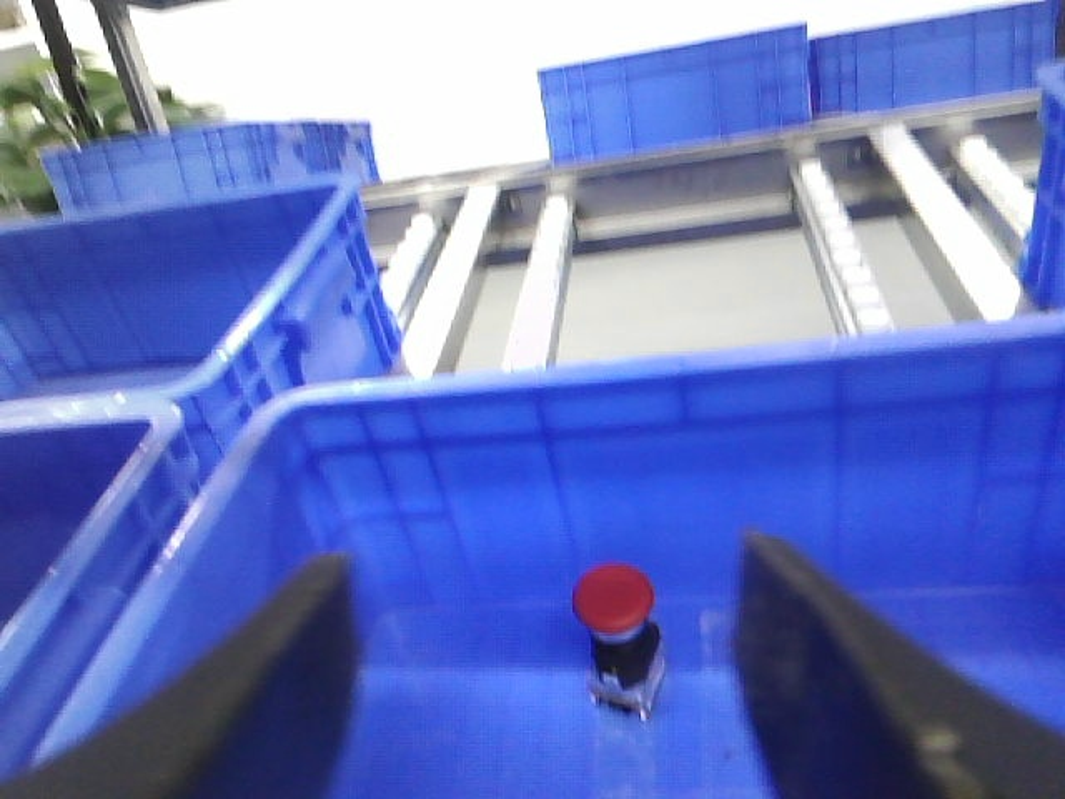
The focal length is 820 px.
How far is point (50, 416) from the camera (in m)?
0.46
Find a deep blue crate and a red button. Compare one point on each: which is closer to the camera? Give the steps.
Deep blue crate: at (183, 165), depth ≈ 151.8 cm
Red button: at (616, 591), depth ≈ 39.3 cm
Depths: 39.3 < 151.8
Closer: red button
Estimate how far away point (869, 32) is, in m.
1.61
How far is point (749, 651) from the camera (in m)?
0.11
